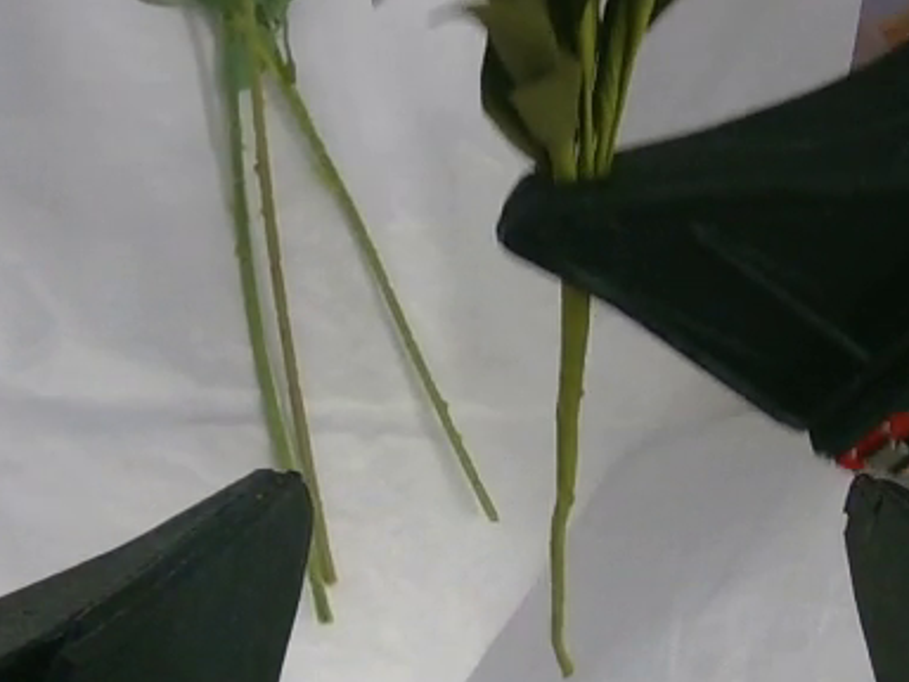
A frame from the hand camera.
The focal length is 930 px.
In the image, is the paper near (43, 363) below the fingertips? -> No.
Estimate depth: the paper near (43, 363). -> Approx. 34.0 cm.
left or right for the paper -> Left.
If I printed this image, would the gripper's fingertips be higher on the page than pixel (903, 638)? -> Yes.
